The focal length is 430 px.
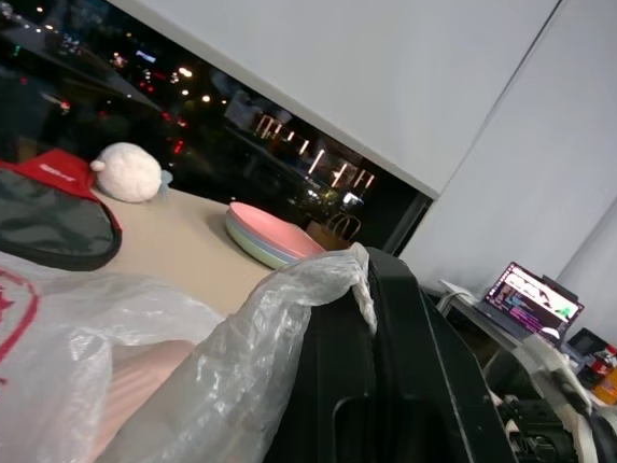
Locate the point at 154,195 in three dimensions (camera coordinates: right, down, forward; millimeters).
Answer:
(-217, -51, 602)

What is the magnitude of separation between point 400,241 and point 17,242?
49.58 inches

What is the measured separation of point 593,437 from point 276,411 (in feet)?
0.93

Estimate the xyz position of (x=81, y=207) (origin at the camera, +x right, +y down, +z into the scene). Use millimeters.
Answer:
(-243, -26, 455)

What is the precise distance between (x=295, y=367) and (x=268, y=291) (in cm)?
1.3

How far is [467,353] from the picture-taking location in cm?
6.1

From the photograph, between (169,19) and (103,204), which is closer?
(103,204)

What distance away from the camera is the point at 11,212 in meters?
0.37

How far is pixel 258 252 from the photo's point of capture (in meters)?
0.61

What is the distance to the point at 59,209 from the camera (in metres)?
0.42

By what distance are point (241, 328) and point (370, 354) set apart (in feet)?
0.07

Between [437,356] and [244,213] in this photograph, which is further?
[244,213]

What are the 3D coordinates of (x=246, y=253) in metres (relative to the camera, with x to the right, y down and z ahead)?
(-0.092, 0.033, 0.633)

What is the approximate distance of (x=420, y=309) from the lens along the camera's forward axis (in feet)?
0.21

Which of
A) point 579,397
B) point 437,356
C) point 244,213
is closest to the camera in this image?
point 437,356

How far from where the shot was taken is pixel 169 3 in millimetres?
759

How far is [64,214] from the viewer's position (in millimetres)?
422

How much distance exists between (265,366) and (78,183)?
20.38 inches

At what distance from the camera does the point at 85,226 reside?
424 mm

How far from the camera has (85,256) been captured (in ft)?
1.25

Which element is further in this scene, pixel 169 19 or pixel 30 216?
pixel 169 19

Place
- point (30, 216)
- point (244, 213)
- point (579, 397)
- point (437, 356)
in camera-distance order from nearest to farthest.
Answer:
point (437, 356), point (579, 397), point (30, 216), point (244, 213)

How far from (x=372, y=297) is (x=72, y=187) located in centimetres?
50.5
